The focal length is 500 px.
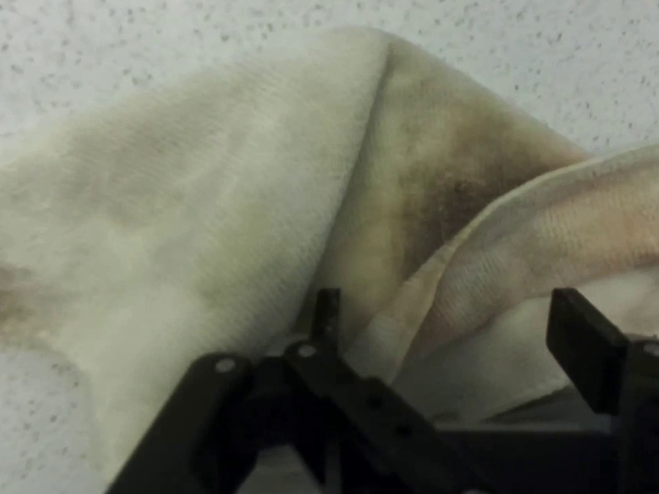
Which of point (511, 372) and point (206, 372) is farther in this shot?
point (511, 372)

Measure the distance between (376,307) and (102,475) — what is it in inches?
4.19

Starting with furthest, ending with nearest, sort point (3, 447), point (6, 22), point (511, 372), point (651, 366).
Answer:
1. point (511, 372)
2. point (3, 447)
3. point (6, 22)
4. point (651, 366)

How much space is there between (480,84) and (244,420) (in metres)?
0.13

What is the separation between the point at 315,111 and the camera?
5.48 inches

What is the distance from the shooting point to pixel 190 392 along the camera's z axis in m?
0.10

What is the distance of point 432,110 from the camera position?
16.4cm

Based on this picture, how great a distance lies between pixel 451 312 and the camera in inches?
6.84

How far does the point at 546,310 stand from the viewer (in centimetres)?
18.5

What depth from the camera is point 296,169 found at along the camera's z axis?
0.14 m

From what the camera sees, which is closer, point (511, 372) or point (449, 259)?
point (449, 259)

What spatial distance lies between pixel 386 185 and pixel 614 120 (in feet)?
0.30

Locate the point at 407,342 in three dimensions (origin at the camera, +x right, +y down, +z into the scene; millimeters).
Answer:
(26, 32, 166)

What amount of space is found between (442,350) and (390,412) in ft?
0.32

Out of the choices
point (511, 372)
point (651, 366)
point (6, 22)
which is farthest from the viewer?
point (511, 372)

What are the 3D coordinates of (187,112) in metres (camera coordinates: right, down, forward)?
(-0.040, -0.038, 0.143)

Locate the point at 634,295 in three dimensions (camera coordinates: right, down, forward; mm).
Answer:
(113, 18, 182)

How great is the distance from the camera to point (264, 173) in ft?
0.45

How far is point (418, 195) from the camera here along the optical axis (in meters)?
0.17

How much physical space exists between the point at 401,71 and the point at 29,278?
127mm

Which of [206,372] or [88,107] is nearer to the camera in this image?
[206,372]

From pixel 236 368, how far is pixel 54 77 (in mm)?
96

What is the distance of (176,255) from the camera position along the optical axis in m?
0.14
